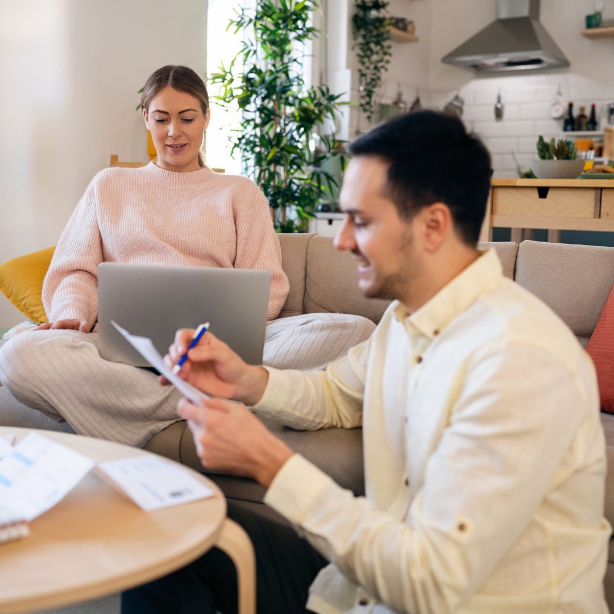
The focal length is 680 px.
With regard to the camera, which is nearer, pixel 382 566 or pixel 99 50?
pixel 382 566

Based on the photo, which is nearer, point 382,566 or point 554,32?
point 382,566

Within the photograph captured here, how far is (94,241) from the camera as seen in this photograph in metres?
2.03

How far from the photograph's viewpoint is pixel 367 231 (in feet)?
2.90

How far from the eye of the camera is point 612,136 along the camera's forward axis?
5047 millimetres

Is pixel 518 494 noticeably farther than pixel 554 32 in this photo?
No

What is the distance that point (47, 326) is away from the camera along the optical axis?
179 centimetres

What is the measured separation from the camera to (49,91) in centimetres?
325

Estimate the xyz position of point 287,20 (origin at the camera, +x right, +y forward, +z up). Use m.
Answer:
(-0.10, 3.74, 1.56)

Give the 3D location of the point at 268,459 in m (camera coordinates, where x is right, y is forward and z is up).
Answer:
(-0.05, 0.82, -0.18)

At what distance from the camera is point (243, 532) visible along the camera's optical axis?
86 centimetres

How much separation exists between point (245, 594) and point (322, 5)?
4.82 meters

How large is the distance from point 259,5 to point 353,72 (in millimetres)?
1449

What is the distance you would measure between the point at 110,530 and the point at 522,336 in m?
0.53

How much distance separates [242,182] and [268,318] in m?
0.43

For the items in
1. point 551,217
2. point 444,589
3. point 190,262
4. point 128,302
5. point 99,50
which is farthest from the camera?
point 99,50

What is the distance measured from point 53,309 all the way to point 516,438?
1511mm

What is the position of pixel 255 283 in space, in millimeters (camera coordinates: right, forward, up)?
(-110, 1459, 49)

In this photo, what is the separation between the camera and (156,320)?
58.6 inches

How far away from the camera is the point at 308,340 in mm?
1725

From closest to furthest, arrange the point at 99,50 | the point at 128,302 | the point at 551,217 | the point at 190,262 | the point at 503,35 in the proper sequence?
the point at 128,302 < the point at 190,262 < the point at 551,217 < the point at 99,50 < the point at 503,35

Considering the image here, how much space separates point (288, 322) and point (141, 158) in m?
2.24

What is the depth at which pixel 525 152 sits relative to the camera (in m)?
5.75
